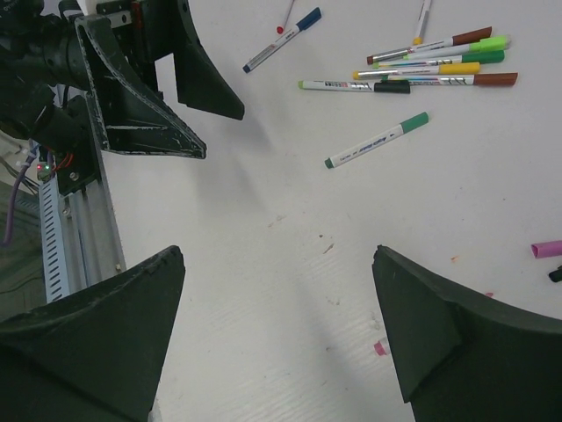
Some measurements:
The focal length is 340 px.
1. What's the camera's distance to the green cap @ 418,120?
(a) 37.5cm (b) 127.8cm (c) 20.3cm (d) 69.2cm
(a) 37.5cm
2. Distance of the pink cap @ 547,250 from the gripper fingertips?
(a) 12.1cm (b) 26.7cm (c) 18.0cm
(b) 26.7cm
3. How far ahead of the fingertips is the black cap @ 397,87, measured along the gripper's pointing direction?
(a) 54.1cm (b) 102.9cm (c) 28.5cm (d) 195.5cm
(c) 28.5cm
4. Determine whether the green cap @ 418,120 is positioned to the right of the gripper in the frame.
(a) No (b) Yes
(b) Yes
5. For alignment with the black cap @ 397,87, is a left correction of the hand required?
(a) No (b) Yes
(a) No
